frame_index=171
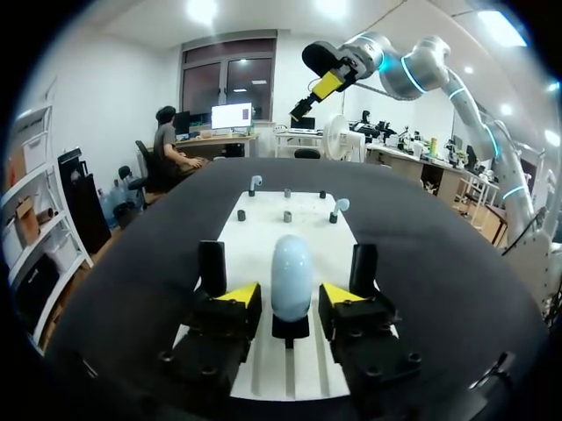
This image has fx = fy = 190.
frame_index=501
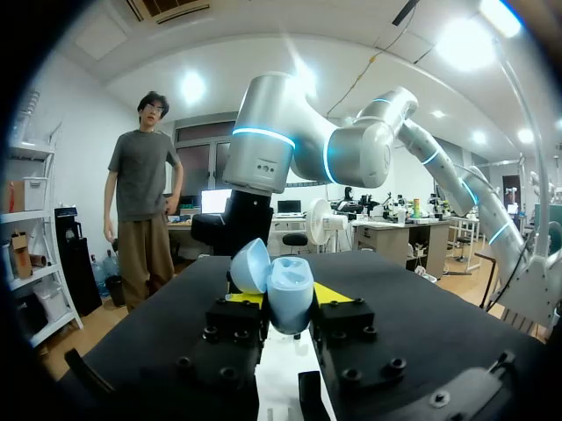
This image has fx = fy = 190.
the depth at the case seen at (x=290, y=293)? Estimated at 90 mm.
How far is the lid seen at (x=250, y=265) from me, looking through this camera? That's 95 mm.
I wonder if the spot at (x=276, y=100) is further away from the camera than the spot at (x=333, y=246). no
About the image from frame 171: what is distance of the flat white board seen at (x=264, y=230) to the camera Roughly 218 mm.
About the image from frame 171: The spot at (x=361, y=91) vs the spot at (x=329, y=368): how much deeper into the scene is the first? The spot at (x=361, y=91) is farther by 2041 mm.
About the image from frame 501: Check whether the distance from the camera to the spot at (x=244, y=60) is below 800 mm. no
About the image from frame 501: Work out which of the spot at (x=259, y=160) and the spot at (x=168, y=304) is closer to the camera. It's the spot at (x=259, y=160).
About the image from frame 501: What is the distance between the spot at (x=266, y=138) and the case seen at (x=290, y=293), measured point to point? Best guess: 196 mm.
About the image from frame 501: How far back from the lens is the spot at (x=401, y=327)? Its depth is about 215 mm.
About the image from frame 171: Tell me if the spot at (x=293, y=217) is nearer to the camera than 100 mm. no
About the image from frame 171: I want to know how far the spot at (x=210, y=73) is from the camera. The depth is 2136 mm.
